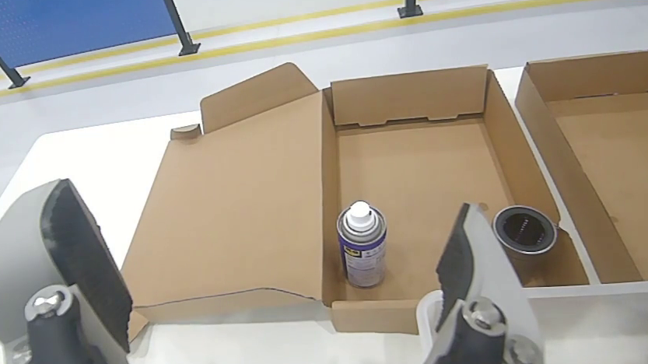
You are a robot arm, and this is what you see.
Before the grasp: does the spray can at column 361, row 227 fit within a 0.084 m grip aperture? yes
